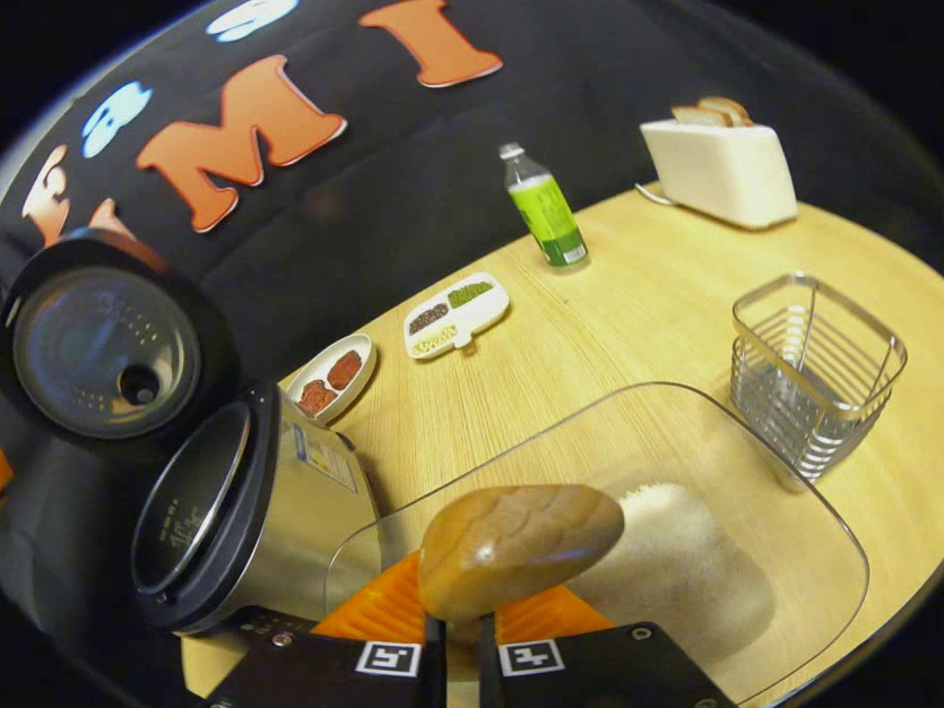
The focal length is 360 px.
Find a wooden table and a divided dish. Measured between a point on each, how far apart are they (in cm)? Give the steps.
Wooden table: pixel (634, 310), depth ≈ 32.4 cm
Divided dish: pixel (457, 312), depth ≈ 48.7 cm
Gap in the image plane ≈ 17.9 cm
Depth gap = 48.7 − 32.4 = 16.3 cm
Distance = √(gap in the image plane² + depth gap²) = √(17.9² + 16.3²) = 24.2 cm
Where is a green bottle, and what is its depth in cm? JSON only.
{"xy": [547, 209], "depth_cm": 36.1}
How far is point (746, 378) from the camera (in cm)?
17.5
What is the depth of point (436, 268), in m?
0.643
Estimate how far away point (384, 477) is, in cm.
34.6
